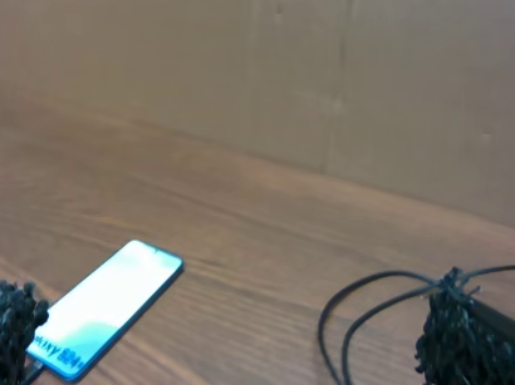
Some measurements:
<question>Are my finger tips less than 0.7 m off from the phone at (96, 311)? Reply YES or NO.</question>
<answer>YES.</answer>
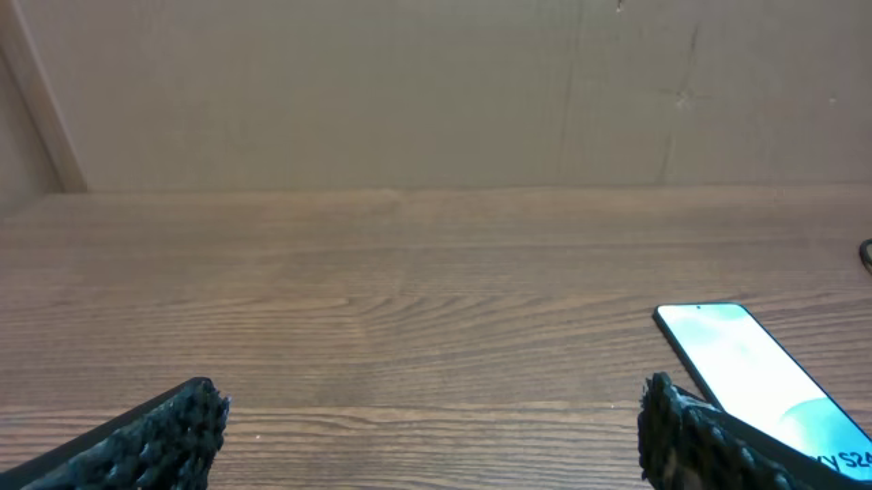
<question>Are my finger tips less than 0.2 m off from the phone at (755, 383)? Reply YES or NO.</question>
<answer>NO.</answer>
